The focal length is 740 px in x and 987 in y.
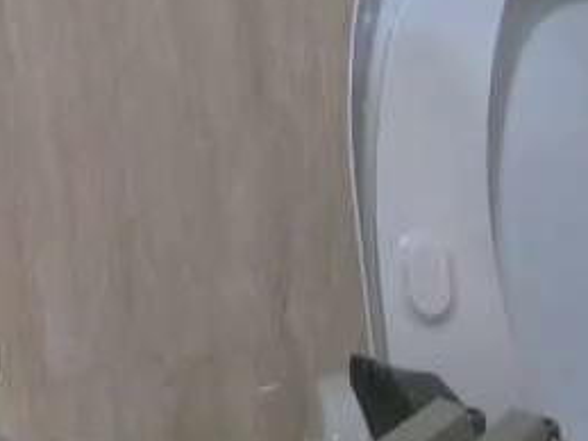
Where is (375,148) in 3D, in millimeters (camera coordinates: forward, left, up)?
(548, -55, 38)

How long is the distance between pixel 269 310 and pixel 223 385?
3.20 inches

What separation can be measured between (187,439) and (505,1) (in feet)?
1.623

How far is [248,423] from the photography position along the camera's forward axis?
84.9 cm

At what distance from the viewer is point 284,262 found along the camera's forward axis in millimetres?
847

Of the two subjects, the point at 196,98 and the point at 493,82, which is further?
the point at 196,98

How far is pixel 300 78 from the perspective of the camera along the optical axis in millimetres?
842

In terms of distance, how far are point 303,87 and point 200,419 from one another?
0.994ft

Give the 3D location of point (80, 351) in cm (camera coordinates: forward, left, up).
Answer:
(82.9, 24.7, -11.4)

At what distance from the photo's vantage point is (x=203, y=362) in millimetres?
841

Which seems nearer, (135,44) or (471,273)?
(471,273)

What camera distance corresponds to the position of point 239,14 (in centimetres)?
83.3

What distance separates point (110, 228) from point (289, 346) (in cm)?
22.5

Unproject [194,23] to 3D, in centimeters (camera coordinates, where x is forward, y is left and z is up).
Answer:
(82.9, 11.6, 16.7)

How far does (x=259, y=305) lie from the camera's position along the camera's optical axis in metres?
0.845

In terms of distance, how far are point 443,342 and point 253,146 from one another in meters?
0.369

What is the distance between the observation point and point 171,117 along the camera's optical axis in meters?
0.830

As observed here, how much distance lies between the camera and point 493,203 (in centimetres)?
55.8

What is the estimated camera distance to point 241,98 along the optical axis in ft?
2.744

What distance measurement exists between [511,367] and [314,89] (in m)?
0.387
